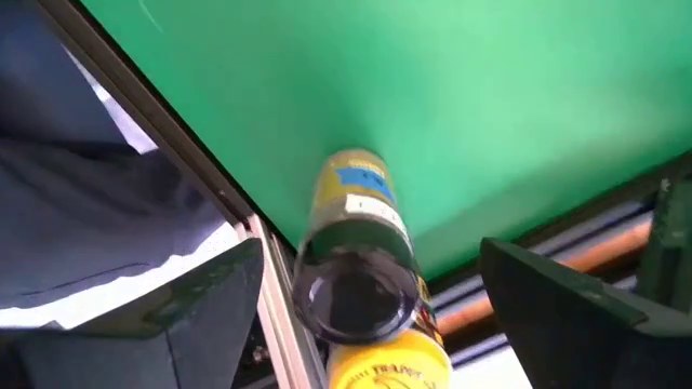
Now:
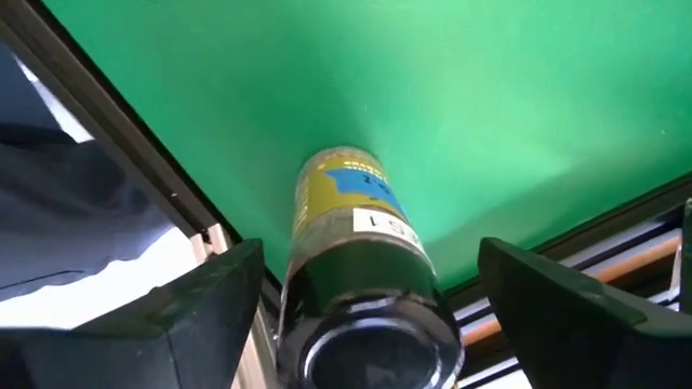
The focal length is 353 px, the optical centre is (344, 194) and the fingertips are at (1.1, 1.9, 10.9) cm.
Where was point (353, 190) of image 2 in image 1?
[351, 180]
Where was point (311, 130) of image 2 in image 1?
[326, 134]
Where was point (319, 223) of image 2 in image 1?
[324, 209]
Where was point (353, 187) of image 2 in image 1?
[351, 178]
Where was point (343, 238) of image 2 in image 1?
[338, 218]
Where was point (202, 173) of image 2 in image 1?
[240, 171]
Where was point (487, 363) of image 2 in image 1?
[478, 337]
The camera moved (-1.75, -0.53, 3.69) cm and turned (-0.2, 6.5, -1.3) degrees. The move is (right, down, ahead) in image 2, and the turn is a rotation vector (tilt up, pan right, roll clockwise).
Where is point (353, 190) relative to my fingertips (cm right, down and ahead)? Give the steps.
Match in image 1: (351, 180)
Lens distortion: small
Corrected for the turn = (351, 180) rotated by (0.2, -6.5, 1.3) degrees = (311, 178)
Parallax in x = 311 - 353 = -42 px
Pixels from centre = 311 - 344 = -33 px
Depth = (focal length × move right - pixels from centre × move ahead) / parallax = (353 × (-1.75) - (-33) × 3.69) / (-42) = (-617.75 - (-121.77)) / (-42) = -495.98 / (-42) = 11.8 cm
Right of the camera = (x - centre x) × depth / focal length = (353 - 344) × 11.8 / 353 = 0.3 cm
Down from the camera = (y - centre y) × depth / focal length = (190 - 194) × 11.8 / 353 = -0.1 cm
From the fingertips = (right, down, depth) - fingertips = (0.3, -0.1, 11.8) - (1.1, 1.9, 10.9) = (-0.8, -2.0, 0.9) cm
Is that point where the fingertips would close? no
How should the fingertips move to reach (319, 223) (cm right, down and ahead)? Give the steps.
Match in image 1: (324, 209)
Lens distortion: small
Corrected for the turn = (324, 209) rotated by (0.2, -6.5, 1.3) degrees = (283, 207)
Parallax in x = 283 - 319 = -36 px
Pixels from centre = 283 - 344 = -61 px
Depth = (focal length × move right - pixels from centre × move ahead) / parallax = (353 × (-1.75) - (-61) × 3.69) / (-36) = (-617.75 - (-225.09)) / (-36) = -392.66 / (-36) = 10.9 cm
Right of the camera = (x - centre x) × depth / focal length = (319 - 344) × 10.9 / 353 = -0.8 cm
Down from the camera = (y - centre y) × depth / focal length = (223 - 194) × 10.9 / 353 = 0.9 cm
From the fingertips = (right, down, depth) - fingertips = (-0.8, 0.9, 10.9) - (1.1, 1.9, 10.9) = (-1.9, -1.0, 0.0) cm
Is that point where the fingertips would close? yes
